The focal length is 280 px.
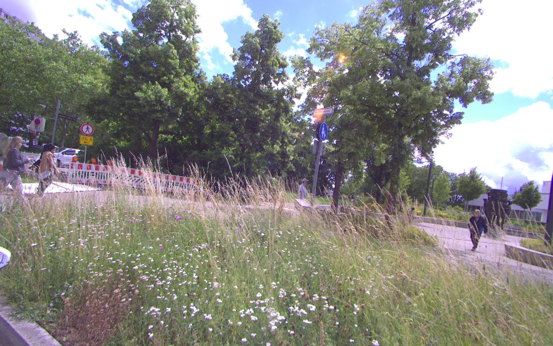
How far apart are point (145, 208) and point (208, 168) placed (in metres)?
14.4

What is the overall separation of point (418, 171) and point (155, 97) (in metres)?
74.2

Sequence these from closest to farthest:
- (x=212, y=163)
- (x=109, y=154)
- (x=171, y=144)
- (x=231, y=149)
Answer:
(x=231, y=149), (x=212, y=163), (x=109, y=154), (x=171, y=144)

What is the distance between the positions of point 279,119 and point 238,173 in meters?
5.21

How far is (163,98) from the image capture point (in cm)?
1507

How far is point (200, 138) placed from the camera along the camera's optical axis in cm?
1740

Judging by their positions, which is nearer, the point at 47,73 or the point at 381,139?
the point at 381,139

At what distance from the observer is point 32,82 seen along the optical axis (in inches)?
1259

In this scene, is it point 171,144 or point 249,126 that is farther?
point 171,144

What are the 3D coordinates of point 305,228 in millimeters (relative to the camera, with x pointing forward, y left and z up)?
(5416, -525, -868)

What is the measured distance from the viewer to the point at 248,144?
17751mm

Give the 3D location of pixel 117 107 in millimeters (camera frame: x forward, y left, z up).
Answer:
(19340, 10877, 4759)

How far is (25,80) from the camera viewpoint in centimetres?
3257

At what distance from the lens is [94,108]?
15559mm

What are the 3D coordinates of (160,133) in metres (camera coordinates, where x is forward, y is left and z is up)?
(19.03, 7.84, 3.06)

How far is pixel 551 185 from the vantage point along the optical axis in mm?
10310

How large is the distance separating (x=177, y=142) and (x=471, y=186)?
99.5ft

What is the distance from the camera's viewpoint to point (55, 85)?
32288 millimetres

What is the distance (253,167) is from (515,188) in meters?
32.2

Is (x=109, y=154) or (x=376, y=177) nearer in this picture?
(x=109, y=154)

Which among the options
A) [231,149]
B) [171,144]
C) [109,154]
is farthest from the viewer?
[171,144]

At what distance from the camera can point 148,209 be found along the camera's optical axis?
493 centimetres

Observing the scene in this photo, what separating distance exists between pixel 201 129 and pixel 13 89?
1015 inches
